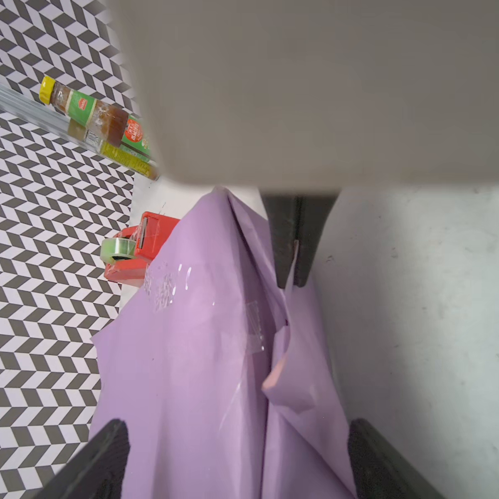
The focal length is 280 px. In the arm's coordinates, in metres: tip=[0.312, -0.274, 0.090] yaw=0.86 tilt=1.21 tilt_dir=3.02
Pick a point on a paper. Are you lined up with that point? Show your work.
Paper: at (191, 367)
Going straight down, the gripper lands at: (234, 427)
Error right in the picture ≈ -0.021 m
Error up in the picture ≈ 0.019 m
Picture right, in the arm's axes = (cos(yaw), sin(yaw)) = (cos(0.86), sin(0.86)) = (0.652, 0.758)
Picture up, in the arm's axes = (-sin(yaw), cos(yaw)) = (-0.758, 0.652)
Move = error right · picture right + error up · picture up = -0.021 · (0.652, 0.758) + 0.019 · (-0.758, 0.652) = (-0.028, -0.004) m
New position = tip + move = (0.312, -0.274) + (-0.028, -0.004) = (0.284, -0.278) m
Distance to move = √((-0.028)² + (-0.004)²) = 0.028 m
Lined up (within 0.02 m)? 0.028 ≥ 0.02, so no
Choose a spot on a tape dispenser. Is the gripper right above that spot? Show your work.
Tape dispenser: at (152, 233)
Going straight down, the gripper lands at: (234, 427)
Error right in the picture ≈ -0.170 m
Error up in the picture ≈ 0.160 m
Picture right, in the arm's axes = (cos(yaw), sin(yaw)) = (cos(0.86), sin(0.86)) = (0.652, 0.758)
Picture up, in the arm's axes = (-sin(yaw), cos(yaw)) = (-0.758, 0.652)
Move = error right · picture right + error up · picture up = -0.170 · (0.652, 0.758) + 0.160 · (-0.758, 0.652) = (-0.232, -0.025) m
New position = tip + move = (0.312, -0.274) + (-0.232, -0.025) = (0.080, -0.299) m
Distance to move = √((-0.232)² + (-0.025)²) = 0.233 m
Lined up (within 0.02 m)? 0.233 ≥ 0.02, so no
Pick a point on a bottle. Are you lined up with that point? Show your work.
Bottle: at (112, 118)
Going straight down, the gripper lands at: (234, 427)
Error right in the picture ≈ -0.250 m
Error up in the picture ≈ 0.367 m
Picture right, in the arm's axes = (cos(yaw), sin(yaw)) = (cos(0.86), sin(0.86)) = (0.652, 0.758)
Picture up, in the arm's axes = (-sin(yaw), cos(yaw)) = (-0.758, 0.652)
Move = error right · picture right + error up · picture up = -0.250 · (0.652, 0.758) + 0.367 · (-0.758, 0.652) = (-0.441, 0.050) m
New position = tip + move = (0.312, -0.274) + (-0.441, 0.050) = (-0.129, -0.224) m
Distance to move = √((-0.441)² + 0.050²) = 0.444 m
Lined up (within 0.02 m)? 0.444 ≥ 0.02, so no
